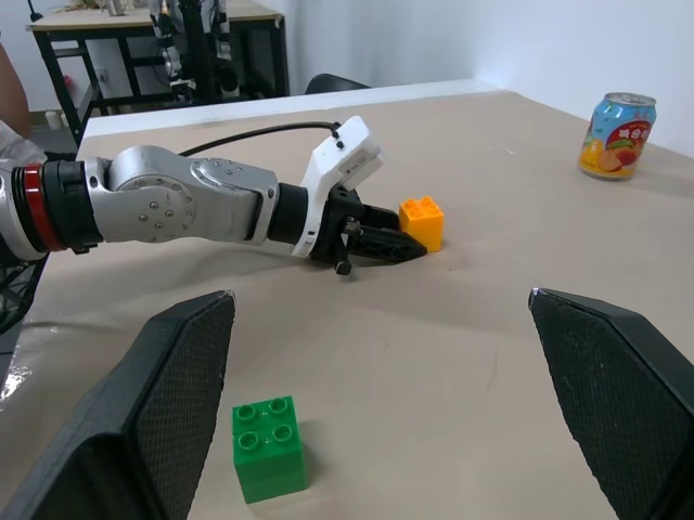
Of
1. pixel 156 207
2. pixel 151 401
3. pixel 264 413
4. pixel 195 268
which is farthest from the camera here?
pixel 195 268

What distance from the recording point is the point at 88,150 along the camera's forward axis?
23.89 inches

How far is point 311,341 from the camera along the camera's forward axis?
0.966 ft

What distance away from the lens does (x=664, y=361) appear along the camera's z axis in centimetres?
6.5

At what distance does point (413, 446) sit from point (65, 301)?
28.6 cm

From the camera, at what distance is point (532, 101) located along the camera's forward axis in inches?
30.83

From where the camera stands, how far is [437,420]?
0.24m

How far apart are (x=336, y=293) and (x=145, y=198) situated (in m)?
0.15

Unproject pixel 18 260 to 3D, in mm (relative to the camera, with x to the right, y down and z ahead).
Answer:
(-215, 0, 283)

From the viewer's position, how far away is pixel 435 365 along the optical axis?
27.5cm

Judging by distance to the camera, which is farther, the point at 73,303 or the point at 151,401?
the point at 73,303

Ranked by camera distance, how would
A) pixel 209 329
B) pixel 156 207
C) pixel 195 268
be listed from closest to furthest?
1. pixel 209 329
2. pixel 156 207
3. pixel 195 268

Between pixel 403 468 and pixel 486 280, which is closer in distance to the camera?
pixel 403 468

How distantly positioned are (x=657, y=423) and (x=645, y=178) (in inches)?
22.02

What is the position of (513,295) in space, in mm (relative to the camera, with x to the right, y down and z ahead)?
(133, 27, 332)

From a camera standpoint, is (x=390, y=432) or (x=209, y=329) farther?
(x=390, y=432)

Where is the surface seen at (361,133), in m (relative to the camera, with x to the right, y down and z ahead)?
(0.015, -0.093, 0.316)

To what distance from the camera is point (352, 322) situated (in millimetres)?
310

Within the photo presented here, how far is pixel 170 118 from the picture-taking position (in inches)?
28.68

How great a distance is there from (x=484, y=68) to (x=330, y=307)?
74.6cm

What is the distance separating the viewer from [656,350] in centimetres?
6.7

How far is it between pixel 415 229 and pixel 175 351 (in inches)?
12.53
